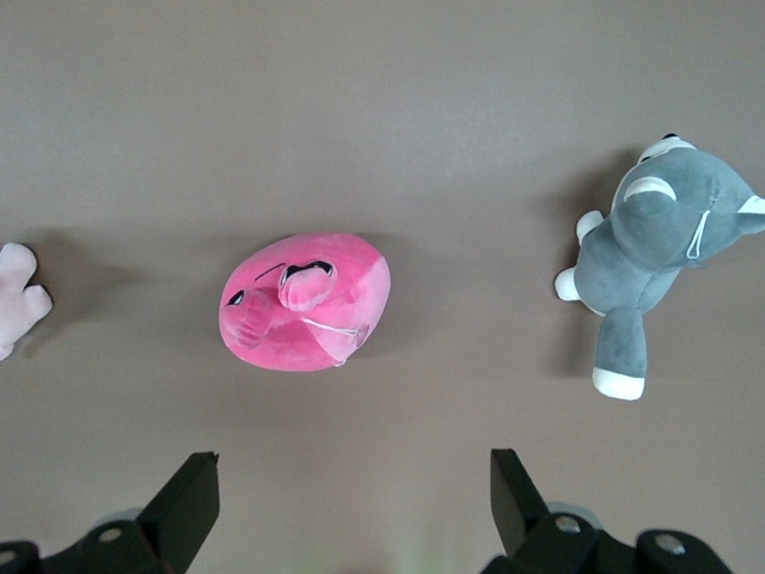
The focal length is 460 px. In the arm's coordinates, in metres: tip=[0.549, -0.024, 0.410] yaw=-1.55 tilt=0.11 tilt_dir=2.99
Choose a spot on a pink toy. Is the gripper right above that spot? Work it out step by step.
Pink toy: at (304, 301)
Where the gripper would land: (377, 279)
Offset right in the image ≈ -0.057 m
Offset up in the image ≈ 0.001 m
Image right, in the arm's axes = (cos(yaw), sin(yaw)) = (cos(-1.55), sin(-1.55)) = (0.021, -1.000)
Image up, in the arm's axes = (-sin(yaw), cos(yaw)) = (1.000, 0.021)
Move = offset right × image right + offset up × image up = -0.057 × (0.021, -1.000) + 0.001 × (1.000, 0.021) = (0.000, 0.057) m
Goal = tip + move = (0.549, -0.024) + (0.000, 0.057) = (0.549, 0.033) m
Length of the move = √(0.000² + 0.057²) = 0.057 m
Lined up (within 0.02 m)? 0.057 ≥ 0.02, so no
